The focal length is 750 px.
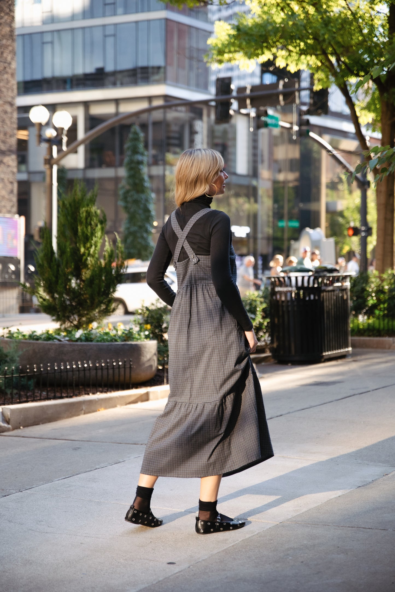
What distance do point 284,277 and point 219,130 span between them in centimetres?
3584

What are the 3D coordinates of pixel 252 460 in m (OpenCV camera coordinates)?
(0.28, 0.84, 3.83)

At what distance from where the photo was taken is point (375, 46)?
13.7m

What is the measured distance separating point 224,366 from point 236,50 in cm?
1282

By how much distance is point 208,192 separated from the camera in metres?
4.00

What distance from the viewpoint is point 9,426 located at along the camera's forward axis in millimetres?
6781

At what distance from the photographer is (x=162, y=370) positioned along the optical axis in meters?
9.52

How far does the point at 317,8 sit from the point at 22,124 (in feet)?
113

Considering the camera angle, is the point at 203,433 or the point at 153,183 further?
the point at 153,183

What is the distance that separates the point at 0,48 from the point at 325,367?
17.8 meters

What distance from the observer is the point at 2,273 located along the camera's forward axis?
81.7 feet

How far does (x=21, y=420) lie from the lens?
6957 millimetres

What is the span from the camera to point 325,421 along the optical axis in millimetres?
6980

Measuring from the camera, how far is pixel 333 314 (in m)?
11.4

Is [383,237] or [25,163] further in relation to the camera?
[25,163]

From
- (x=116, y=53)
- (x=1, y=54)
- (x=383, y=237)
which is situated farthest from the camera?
(x=116, y=53)

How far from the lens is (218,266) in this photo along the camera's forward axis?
3.80 metres

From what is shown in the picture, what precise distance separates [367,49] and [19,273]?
15.4 metres

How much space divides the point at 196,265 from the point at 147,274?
382 millimetres

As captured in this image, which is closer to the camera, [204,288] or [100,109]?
[204,288]

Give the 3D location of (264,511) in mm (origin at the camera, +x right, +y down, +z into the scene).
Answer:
(385, 1235, 4297)

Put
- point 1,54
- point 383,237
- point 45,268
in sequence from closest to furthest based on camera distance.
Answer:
point 45,268
point 383,237
point 1,54

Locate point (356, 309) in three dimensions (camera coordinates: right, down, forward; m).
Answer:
(2.99, 0.25, 14.11)
